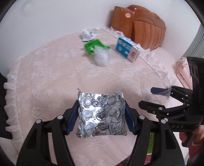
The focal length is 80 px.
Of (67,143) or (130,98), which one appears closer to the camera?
(67,143)

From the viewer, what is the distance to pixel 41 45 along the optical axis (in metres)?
0.31

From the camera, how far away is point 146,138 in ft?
0.14

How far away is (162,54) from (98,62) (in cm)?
142.9

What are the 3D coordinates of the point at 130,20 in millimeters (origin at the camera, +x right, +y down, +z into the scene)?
(216, -444, 388)

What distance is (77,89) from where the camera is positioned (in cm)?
21.3

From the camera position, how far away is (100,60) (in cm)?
24.7

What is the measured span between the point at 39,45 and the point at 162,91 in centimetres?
56.2

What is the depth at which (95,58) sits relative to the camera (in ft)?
0.81

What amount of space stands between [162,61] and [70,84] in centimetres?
126.8

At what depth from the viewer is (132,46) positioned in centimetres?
25.0

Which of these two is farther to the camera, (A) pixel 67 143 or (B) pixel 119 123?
(A) pixel 67 143

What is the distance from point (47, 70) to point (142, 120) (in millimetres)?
302

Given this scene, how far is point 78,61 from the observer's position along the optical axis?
0.882 ft

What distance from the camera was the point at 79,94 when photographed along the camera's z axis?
10.0 centimetres

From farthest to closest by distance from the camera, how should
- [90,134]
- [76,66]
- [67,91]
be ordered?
[76,66] > [67,91] > [90,134]

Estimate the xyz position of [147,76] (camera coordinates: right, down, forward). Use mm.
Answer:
(179, -25, 261)
